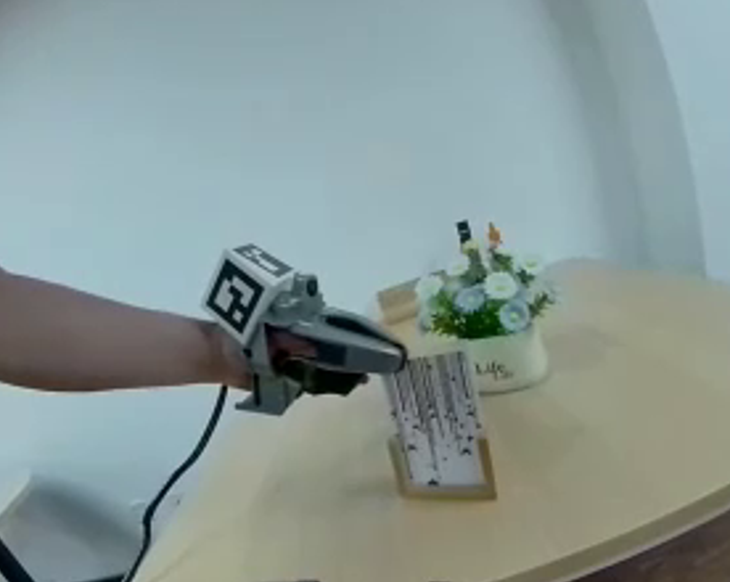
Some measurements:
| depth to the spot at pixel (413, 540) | 28.6 cm |
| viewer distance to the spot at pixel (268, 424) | 65.7 cm |
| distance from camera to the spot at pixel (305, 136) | 112.2 cm |
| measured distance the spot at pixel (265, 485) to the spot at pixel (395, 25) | 121.5 cm |
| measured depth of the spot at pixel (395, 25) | 110.0 cm |
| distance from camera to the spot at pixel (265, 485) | 45.3 cm |
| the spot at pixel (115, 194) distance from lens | 110.9 cm |
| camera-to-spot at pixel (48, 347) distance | 30.3 cm |
